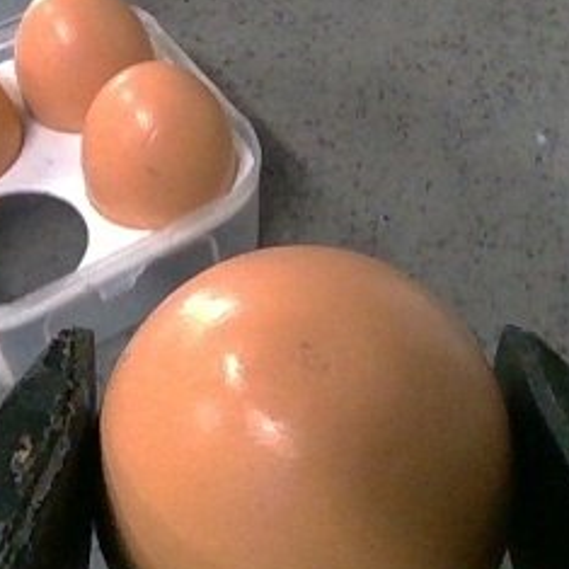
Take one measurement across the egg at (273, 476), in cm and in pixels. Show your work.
Physical span ≈ 3.6 cm
Edges: (105, 476), (509, 476)
Span in the image = 509 - 105 = 404 px
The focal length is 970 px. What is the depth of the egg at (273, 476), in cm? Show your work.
Depth = focal length × physical span / span in the image = 970 × 3.6 / 404 = 8.6 cm
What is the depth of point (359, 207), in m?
0.297
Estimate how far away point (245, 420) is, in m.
0.083
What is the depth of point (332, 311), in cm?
8.9
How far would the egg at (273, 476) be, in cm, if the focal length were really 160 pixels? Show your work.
Depth = focal length × physical span / span in the image = 160 × 3.6 / 404 = 1.4 cm
